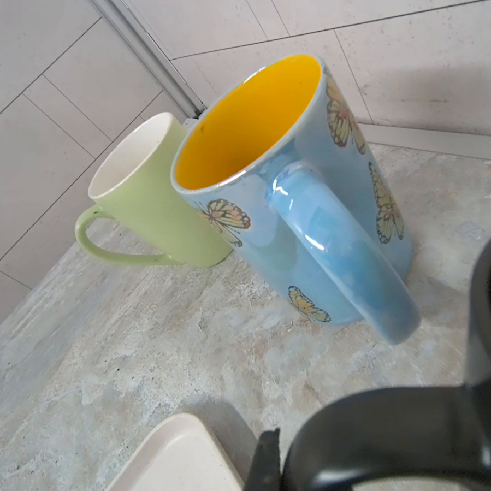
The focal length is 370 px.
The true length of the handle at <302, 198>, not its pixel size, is 8.1 centimeters.
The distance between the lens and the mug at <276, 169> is 14.0 centimeters.
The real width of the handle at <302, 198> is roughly 1.9 centimeters.
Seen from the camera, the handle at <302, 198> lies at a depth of 13.2 centimeters.
